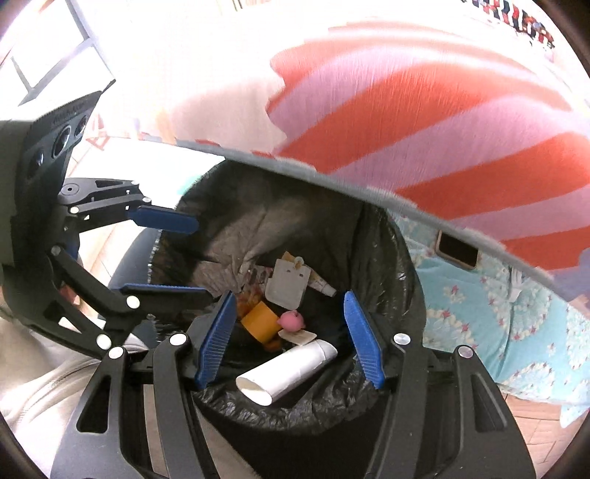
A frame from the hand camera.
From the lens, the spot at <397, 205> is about 3.9 in away.
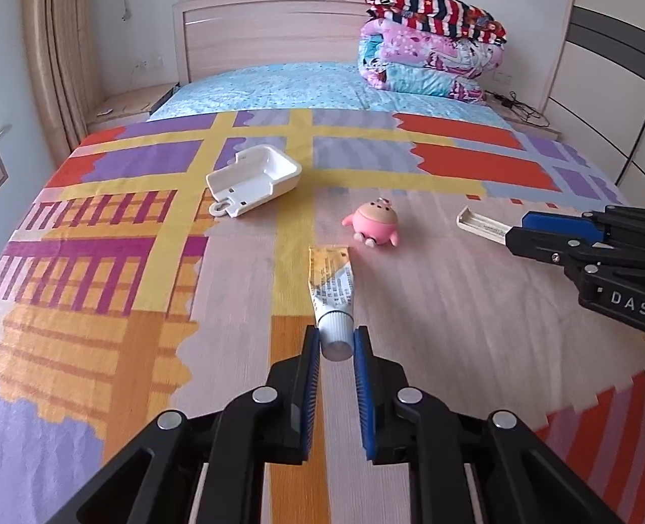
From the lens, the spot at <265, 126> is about 12.1 in away.
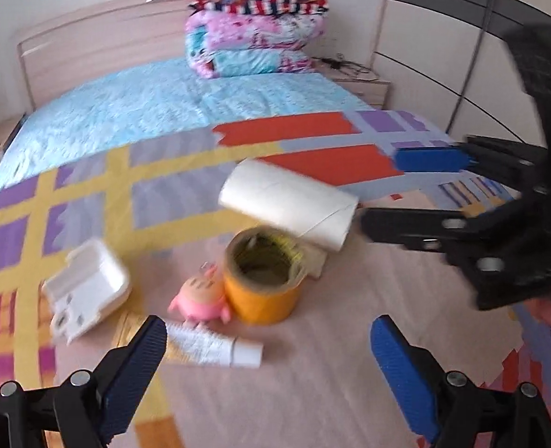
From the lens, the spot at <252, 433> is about 4.9 in away.
